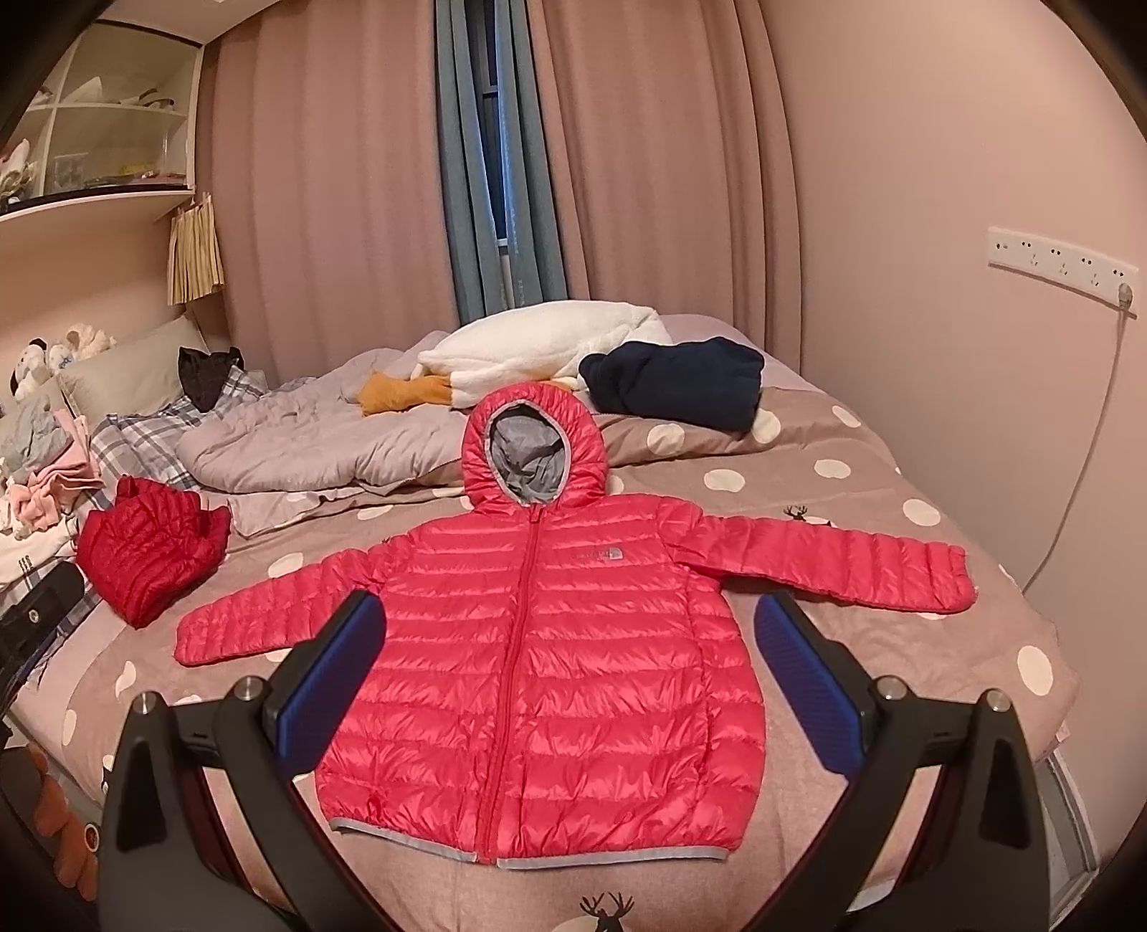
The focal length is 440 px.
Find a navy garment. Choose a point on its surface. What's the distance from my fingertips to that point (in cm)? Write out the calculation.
Where the fingertips would meet: pixel (579, 590), depth ≈ 12.9 cm
Navy garment: pixel (707, 383), depth ≈ 71.8 cm
Forward = object depth - fingertip depth = 71.8 - 12.9 = 58.9 cm
Right of the fingertips ≈ 22.2 cm
Down from the fingertips ≈ -18.2 cm
Distance = √(forward² + right² + down²) = √(58.9² + 22.2² + (-18.2)²) = 65.5 cm
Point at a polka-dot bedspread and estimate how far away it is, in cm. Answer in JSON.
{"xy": [806, 461], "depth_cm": 67.1}
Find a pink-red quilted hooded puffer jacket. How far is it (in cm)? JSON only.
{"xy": [559, 700], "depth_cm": 33.9}
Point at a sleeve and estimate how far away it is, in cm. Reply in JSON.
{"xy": [882, 571], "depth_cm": 40.4}
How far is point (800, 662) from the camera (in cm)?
8.4
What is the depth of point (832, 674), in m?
0.072
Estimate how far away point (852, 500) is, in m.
0.555
